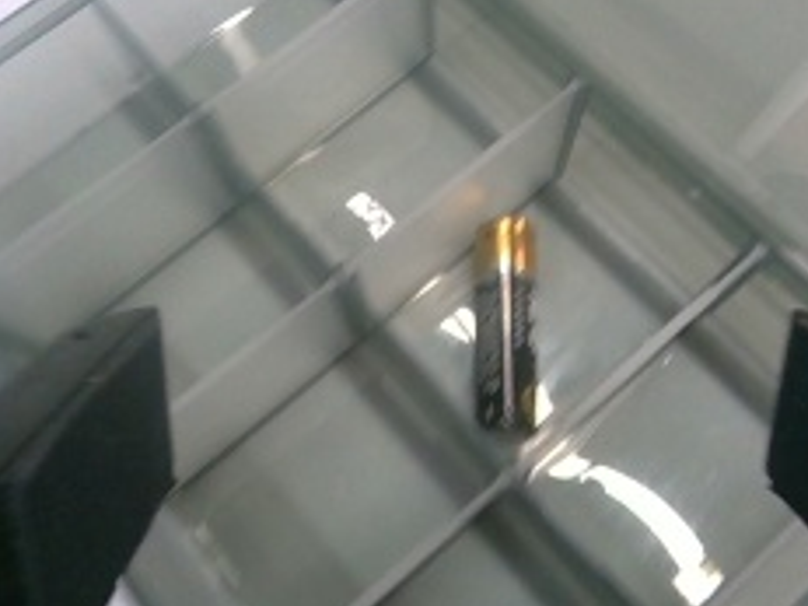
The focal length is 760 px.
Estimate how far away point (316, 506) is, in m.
0.17
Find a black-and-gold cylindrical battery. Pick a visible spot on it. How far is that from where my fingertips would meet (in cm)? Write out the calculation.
Where the fingertips would meet: at (457, 362), depth: about 11.2 cm
Black-and-gold cylindrical battery: at (505, 239), depth: about 17.1 cm
Forward = object depth - fingertip depth = 17.1 - 11.2 = 5.9 cm
Right of the fingertips: about 1.5 cm
Down from the fingertips: about -2.4 cm
Distance = sqrt(forward^2 + right^2 + down^2) = sqrt(5.9^2 + 1.5^2 + (-2.4)^2) = 6.5 cm
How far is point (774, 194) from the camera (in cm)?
18.2
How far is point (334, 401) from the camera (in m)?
0.18
